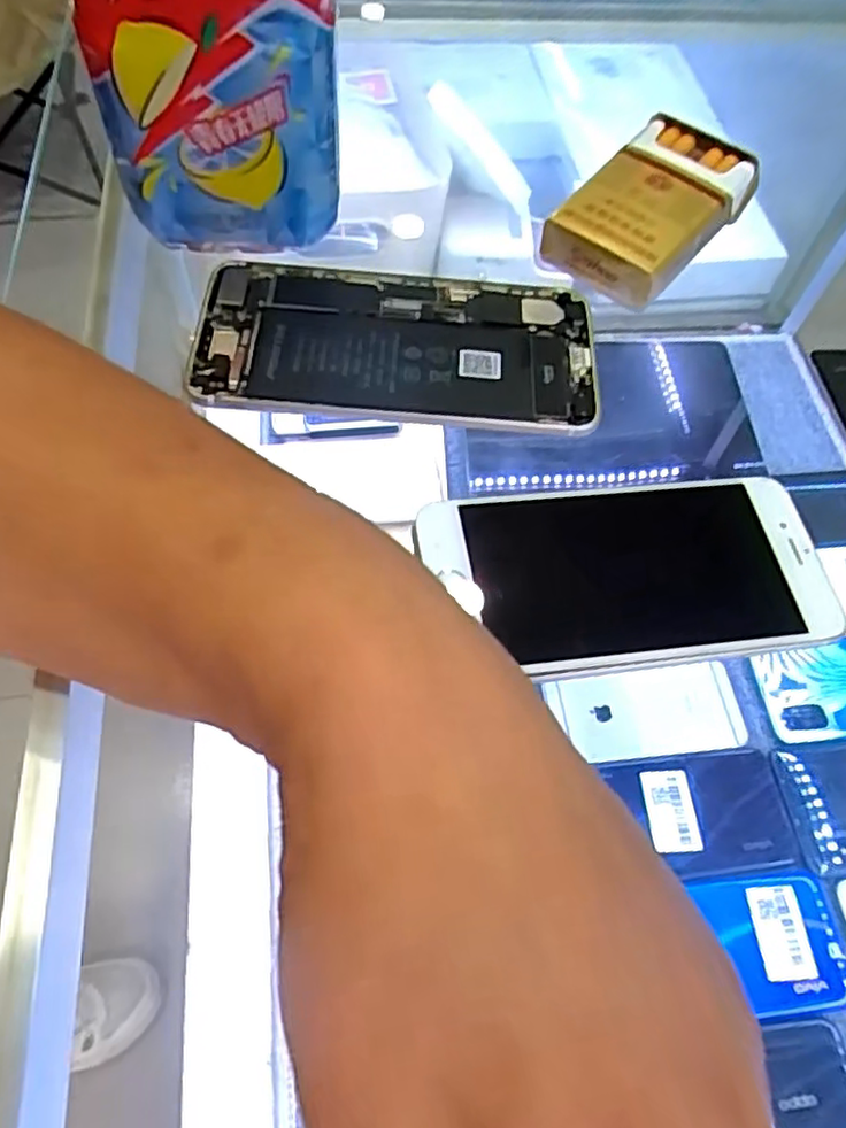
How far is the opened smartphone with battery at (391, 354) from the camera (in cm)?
30.0
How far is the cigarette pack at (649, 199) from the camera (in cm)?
33.3
